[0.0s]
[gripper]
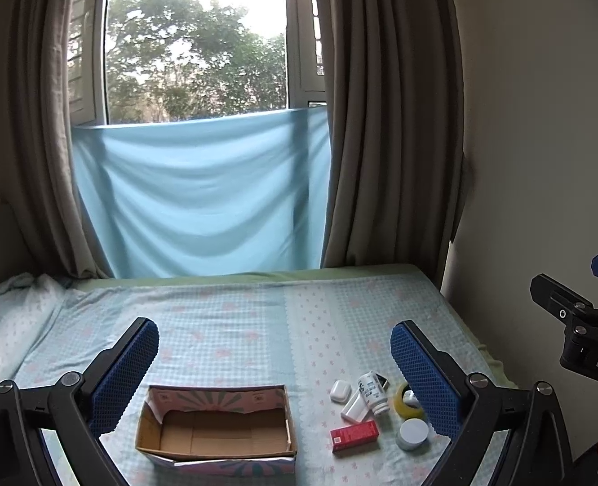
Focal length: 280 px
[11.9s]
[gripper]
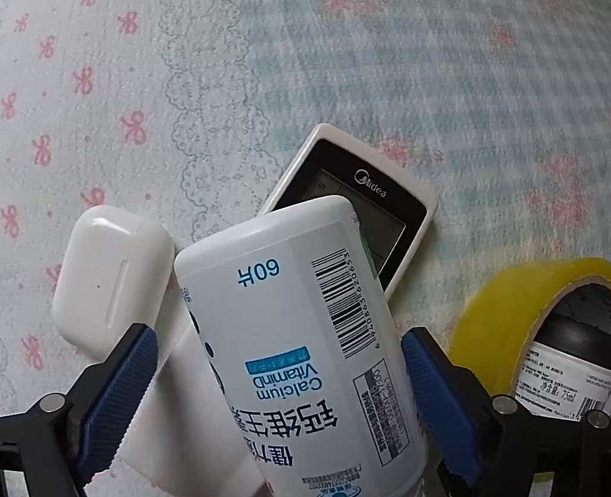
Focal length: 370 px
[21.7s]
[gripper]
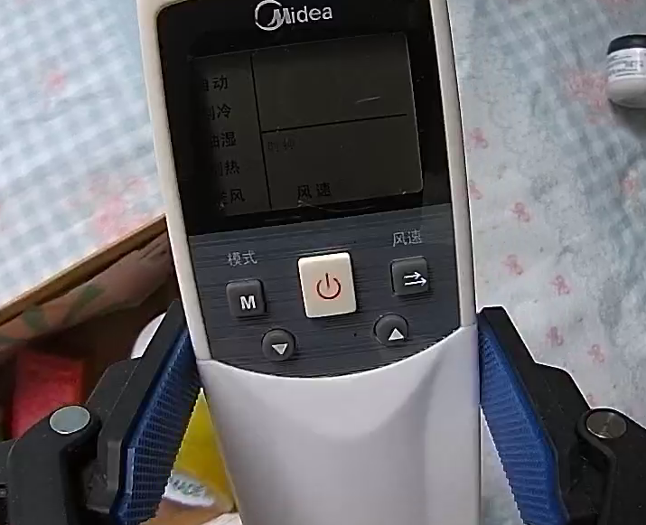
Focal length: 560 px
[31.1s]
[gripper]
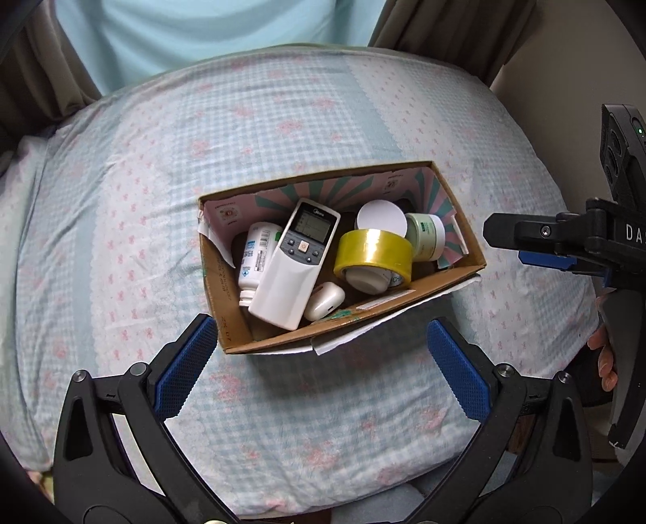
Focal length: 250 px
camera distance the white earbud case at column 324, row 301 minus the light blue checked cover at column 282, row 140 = -0.122 m
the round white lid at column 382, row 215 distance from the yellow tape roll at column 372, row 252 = 0.075 m
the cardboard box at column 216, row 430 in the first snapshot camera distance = 0.510 m
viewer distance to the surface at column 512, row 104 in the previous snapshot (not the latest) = 0.383 m
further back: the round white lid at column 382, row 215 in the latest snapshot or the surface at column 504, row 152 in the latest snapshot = The surface at column 504, row 152 in the latest snapshot
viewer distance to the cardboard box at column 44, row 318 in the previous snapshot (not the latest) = 0.278 m
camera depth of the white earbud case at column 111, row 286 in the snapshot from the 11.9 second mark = 0.118 m
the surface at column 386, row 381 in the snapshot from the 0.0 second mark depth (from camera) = 0.629 m
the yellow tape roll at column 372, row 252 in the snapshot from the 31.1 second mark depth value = 0.271 m
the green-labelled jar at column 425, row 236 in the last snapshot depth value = 0.308 m
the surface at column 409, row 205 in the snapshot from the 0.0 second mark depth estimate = 1.091 m
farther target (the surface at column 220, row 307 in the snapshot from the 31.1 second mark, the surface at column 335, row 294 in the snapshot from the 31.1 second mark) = The surface at column 335, row 294 in the snapshot from the 31.1 second mark
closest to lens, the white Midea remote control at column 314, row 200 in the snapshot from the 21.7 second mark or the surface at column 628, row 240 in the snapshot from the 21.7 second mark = The white Midea remote control at column 314, row 200 in the snapshot from the 21.7 second mark
